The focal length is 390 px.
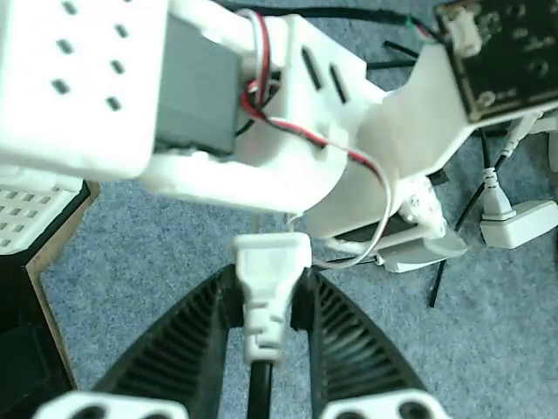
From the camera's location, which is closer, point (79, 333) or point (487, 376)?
point (79, 333)

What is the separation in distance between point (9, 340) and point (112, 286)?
5.8 centimetres

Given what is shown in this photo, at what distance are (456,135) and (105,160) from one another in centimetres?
9.5

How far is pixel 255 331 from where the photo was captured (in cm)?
11.4

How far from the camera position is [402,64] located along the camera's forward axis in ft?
0.98

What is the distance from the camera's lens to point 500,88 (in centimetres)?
10.6

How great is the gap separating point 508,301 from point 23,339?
13.07 inches

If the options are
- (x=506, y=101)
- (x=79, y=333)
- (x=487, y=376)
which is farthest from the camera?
(x=487, y=376)

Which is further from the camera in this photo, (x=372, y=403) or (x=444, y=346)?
(x=444, y=346)

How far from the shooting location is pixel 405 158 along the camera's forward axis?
133mm

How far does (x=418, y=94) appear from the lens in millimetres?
126

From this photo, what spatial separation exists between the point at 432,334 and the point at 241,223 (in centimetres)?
16.2

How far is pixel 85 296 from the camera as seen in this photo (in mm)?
243

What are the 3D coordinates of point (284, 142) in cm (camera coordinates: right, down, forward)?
(-0.2, -2.0, 11.8)

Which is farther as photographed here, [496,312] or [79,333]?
[496,312]

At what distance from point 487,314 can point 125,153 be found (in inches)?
11.91

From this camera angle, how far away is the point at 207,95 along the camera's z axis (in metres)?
0.10

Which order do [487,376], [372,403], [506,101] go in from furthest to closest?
1. [487,376]
2. [506,101]
3. [372,403]

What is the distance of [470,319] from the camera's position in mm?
299

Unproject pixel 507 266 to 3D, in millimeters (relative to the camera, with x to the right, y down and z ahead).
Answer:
(171, 44, 309)

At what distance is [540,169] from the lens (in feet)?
1.05

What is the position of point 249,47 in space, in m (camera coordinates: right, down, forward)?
(-0.011, -0.046, 0.111)

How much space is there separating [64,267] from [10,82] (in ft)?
0.67
